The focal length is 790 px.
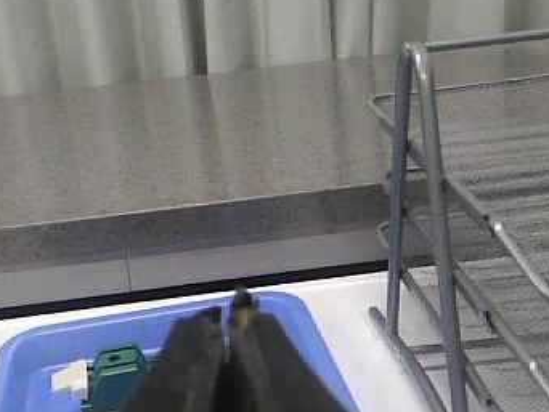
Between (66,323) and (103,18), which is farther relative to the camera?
(103,18)

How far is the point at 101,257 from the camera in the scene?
2.463 feet

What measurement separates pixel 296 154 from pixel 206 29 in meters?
0.49

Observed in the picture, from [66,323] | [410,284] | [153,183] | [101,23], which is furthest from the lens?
[101,23]

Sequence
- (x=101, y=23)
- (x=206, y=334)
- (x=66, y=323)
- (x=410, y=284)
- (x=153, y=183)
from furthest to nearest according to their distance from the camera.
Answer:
(x=101, y=23), (x=153, y=183), (x=66, y=323), (x=410, y=284), (x=206, y=334)

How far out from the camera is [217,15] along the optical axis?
1260 millimetres

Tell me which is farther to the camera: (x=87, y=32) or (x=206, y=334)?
(x=87, y=32)

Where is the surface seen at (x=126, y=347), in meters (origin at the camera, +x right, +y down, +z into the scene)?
(-0.114, 0.108, 0.599)

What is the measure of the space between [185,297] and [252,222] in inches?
4.07

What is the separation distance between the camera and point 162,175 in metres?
0.83

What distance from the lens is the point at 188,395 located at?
94mm

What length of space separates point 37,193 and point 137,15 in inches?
21.73

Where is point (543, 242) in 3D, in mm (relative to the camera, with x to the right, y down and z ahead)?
(152, 21, 462)

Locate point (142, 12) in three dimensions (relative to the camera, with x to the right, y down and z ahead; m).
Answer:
(-0.216, -0.317, 1.265)

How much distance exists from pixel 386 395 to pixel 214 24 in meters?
0.81

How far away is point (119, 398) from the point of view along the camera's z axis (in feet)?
1.89

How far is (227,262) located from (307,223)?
88 millimetres

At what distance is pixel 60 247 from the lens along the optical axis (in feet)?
2.43

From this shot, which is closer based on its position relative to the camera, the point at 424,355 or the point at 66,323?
the point at 424,355

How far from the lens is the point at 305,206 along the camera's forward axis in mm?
756

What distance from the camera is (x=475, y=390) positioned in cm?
48.6

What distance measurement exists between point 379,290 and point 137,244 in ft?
0.77

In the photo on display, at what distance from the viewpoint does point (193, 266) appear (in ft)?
2.52
